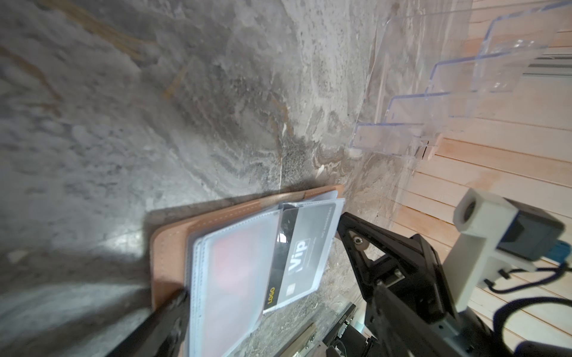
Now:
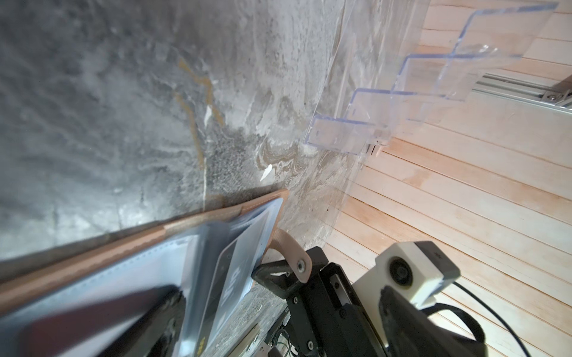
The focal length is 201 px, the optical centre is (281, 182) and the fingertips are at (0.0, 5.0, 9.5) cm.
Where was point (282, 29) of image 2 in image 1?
[329, 66]
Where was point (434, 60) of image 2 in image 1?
[464, 62]
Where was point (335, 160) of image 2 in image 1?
[380, 164]
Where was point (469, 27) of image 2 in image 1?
[492, 28]
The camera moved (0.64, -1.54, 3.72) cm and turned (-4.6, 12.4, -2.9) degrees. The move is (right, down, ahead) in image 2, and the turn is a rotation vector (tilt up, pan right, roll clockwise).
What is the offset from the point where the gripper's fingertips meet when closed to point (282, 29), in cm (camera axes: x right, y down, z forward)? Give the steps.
Same point in image 1: (329, 66)
Lens distortion: small
Corrected for the turn = (329, 66) rotated by (4.6, -12.4, 2.9) degrees = (292, 49)
Disparity in y = 49 - 29 = 20 px
Pixels from centre = 49 - 182 = -133 px
Depth = (focal length × move down - pixels from centre × move ahead) / disparity = (201 × (-1.54) - (-133) × 3.72) / 20 = (-309.54 - (-494.76)) / 20 = 185.22 / 20 = 9.3 cm
Right of the camera ≈ 0.1 cm
Down from the camera ≈ -6.6 cm
Offset = (right, down, depth) - fingertips = (0.1, -6.6, 9.3) - (0.0, 5.0, 9.5) = (0.1, -11.6, -0.2) cm
Between the fingers? no
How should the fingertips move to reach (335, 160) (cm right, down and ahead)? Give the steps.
Same point in image 1: (380, 164)
Lens distortion: small
Corrected for the turn = (380, 164) rotated by (4.6, -12.4, 2.9) degrees = (332, 153)
Disparity in y = 153 - 160 = -7 px, too small to triangulate
Depth by eye ≈ 28.1 cm
Right of the camera ≈ 7.6 cm
Down from the camera ≈ -2.9 cm
Offset = (right, down, depth) - fingertips = (7.6, -2.9, 28.1) - (0.0, 5.0, 9.5) = (7.6, -7.9, 18.6) cm
Between the fingers? no
